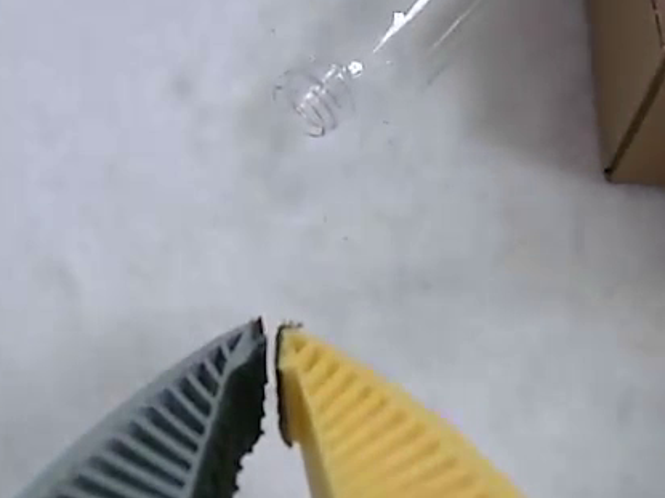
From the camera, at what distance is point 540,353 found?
185 millimetres

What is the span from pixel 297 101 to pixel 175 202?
4.9cm

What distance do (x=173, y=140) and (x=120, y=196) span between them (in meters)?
0.024

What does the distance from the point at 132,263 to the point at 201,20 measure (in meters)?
0.089

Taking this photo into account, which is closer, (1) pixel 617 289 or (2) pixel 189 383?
(2) pixel 189 383

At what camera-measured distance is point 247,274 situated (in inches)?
7.76

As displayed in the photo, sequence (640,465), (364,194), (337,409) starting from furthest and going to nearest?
(364,194) → (640,465) → (337,409)

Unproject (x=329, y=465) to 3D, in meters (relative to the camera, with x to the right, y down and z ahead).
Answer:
(0.000, 0.029, 0.100)

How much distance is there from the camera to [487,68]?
0.730 ft

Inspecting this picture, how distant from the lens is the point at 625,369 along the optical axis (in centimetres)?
18.3

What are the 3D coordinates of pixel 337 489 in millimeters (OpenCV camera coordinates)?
(1, 31, 96)

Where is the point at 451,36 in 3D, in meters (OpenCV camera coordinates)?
(0.038, -0.068, 0.228)

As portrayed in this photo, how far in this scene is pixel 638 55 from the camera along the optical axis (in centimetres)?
17.4

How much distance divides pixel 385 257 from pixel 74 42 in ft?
0.421

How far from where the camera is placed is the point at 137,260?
0.201 metres

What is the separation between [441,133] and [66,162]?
113 mm

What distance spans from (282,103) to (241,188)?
0.105 ft

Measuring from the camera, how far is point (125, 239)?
0.203 m

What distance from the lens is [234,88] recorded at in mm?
224

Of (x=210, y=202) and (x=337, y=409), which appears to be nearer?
(x=337, y=409)

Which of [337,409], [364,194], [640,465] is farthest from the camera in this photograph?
[364,194]

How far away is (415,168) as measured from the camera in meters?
0.209

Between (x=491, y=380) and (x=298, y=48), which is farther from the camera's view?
(x=298, y=48)
